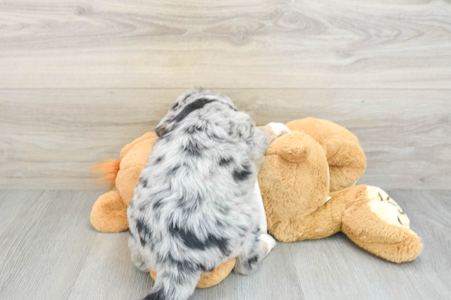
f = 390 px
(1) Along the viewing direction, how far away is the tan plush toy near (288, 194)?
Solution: 50.6 cm
